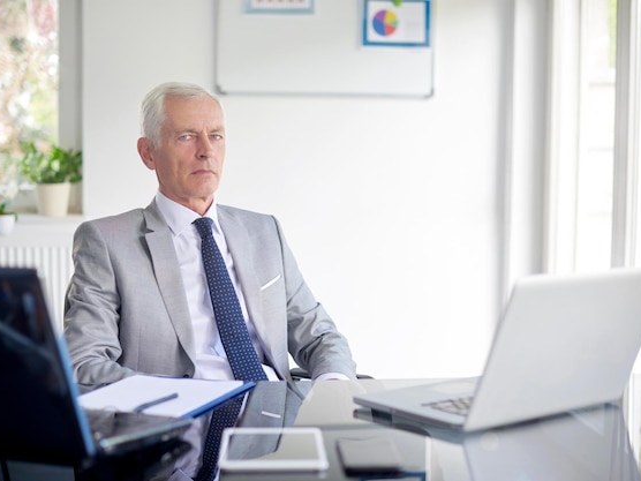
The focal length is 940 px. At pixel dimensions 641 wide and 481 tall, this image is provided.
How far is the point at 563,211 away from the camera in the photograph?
13.1 ft

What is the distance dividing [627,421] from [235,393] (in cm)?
69

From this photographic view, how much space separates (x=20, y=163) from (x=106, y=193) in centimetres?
48

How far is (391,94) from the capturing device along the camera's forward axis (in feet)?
13.2

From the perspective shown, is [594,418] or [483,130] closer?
[594,418]

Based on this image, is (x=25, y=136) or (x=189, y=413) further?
(x=25, y=136)

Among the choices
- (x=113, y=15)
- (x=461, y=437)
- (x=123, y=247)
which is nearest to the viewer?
(x=461, y=437)

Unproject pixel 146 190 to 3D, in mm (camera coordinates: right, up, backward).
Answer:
(-740, 211, -4006)

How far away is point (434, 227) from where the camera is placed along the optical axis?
162 inches

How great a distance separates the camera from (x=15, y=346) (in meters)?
1.13

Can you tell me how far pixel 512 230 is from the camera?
13.4ft

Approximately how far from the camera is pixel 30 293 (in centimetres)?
109

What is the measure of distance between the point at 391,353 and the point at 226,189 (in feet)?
3.33

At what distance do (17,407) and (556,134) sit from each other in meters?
3.19

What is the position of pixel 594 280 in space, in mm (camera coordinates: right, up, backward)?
(430, -63, -1483)

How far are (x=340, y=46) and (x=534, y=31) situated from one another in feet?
2.76

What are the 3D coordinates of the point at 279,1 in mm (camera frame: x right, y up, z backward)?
(-173, 1006, -3968)

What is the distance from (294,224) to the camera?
4089 millimetres

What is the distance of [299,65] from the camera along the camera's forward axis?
399 centimetres

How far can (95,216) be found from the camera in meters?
4.01

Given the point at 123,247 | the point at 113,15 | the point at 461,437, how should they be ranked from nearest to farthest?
the point at 461,437 → the point at 123,247 → the point at 113,15

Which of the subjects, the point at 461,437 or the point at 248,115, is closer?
the point at 461,437

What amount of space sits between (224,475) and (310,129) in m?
2.89
